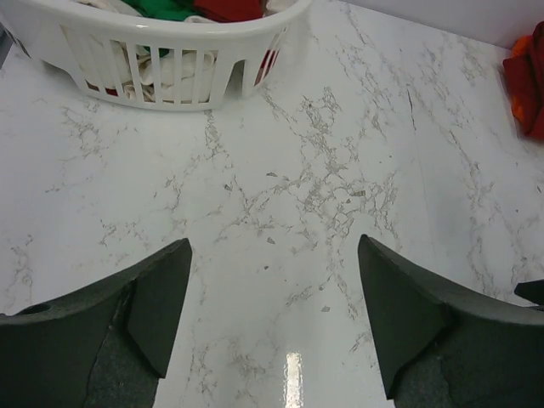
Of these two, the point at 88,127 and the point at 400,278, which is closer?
the point at 400,278

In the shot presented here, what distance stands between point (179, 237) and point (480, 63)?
2.227 feet

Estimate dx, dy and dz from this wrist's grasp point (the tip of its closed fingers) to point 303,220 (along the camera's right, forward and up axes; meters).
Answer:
(0.037, 0.282, -0.001)

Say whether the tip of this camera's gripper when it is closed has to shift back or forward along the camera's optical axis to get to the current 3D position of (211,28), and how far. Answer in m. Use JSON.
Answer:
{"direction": "forward", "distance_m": 0.150}

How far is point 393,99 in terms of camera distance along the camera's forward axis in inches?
22.07

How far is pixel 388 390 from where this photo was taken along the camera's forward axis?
0.112m

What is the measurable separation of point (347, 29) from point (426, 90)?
0.180 meters

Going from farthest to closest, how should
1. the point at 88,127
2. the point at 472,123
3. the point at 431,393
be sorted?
the point at 472,123 > the point at 88,127 > the point at 431,393

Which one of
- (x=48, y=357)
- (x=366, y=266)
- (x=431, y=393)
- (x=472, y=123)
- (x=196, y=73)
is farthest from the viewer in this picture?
(x=472, y=123)

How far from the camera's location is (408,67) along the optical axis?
23.71 inches

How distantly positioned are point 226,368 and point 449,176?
431 millimetres

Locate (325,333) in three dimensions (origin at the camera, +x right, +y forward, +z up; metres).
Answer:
(0.057, 0.385, -0.148)

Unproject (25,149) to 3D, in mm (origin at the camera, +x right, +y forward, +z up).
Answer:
(-287, 375, 64)

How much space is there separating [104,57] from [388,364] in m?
0.369

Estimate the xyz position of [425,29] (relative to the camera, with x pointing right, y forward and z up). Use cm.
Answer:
(29.8, 66.1, 35.4)

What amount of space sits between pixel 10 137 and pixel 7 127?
0.014 m

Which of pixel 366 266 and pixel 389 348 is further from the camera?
pixel 366 266

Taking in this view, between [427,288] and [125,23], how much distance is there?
309mm

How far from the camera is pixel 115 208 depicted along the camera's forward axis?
376 millimetres

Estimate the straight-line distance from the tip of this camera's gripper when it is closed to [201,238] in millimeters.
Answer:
256

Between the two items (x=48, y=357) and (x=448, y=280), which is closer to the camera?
(x=48, y=357)

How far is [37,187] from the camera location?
0.363 metres

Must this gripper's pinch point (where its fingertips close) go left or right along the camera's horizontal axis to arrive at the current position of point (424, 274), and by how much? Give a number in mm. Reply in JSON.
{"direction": "right", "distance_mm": 46}

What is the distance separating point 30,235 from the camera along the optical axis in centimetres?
34.4

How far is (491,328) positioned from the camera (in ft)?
0.189

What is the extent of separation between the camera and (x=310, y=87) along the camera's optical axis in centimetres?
52.2

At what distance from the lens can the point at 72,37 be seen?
314 millimetres
